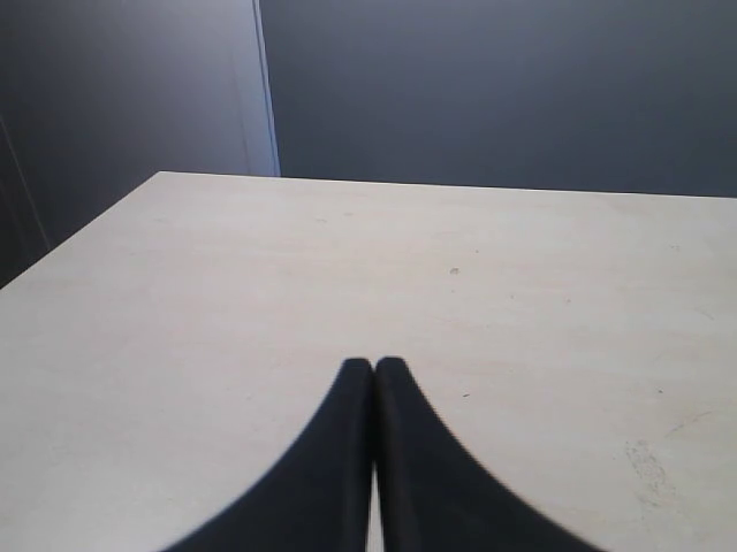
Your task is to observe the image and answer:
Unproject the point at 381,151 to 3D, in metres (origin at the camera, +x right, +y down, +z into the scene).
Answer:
(0.027, -0.175, 0.998)

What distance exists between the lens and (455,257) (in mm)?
562

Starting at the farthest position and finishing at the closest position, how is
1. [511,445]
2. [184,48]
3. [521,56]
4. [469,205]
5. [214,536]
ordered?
[184,48] → [521,56] → [469,205] → [511,445] → [214,536]

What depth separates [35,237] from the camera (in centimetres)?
140.3

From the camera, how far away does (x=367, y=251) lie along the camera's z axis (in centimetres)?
57.6

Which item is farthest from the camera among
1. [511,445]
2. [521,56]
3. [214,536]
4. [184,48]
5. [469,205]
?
[184,48]

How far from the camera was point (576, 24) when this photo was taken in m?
0.84

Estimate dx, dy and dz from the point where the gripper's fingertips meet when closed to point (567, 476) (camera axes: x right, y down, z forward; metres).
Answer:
(0.116, 0.100, 0.215)

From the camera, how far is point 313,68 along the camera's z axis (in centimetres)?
93.2

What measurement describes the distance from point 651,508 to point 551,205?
401 millimetres

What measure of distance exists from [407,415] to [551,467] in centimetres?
28.9

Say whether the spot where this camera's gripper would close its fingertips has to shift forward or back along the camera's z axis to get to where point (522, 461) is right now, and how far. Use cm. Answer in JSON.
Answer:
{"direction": "forward", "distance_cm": 22.4}

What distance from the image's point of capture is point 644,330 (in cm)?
45.4

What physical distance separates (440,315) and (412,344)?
0.153 feet

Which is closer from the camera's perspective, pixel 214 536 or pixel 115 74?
pixel 214 536

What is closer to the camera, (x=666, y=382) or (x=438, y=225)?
(x=666, y=382)

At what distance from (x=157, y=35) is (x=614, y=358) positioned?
3.106 feet

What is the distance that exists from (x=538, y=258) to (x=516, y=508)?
51.0cm

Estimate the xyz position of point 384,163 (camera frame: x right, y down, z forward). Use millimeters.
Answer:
(32, -155, 1011)

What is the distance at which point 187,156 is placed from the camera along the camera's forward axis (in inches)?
45.05

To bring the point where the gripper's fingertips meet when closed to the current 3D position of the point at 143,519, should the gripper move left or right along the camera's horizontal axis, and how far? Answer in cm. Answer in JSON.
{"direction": "left", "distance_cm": 12.5}

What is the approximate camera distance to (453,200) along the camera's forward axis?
678 mm

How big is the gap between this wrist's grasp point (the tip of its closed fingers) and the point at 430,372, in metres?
0.30

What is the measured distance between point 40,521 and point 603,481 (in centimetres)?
31.8

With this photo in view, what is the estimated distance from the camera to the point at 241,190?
0.73 meters

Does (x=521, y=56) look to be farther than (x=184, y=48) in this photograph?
No

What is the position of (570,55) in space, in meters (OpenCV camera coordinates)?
(0.308, -0.294, 0.861)
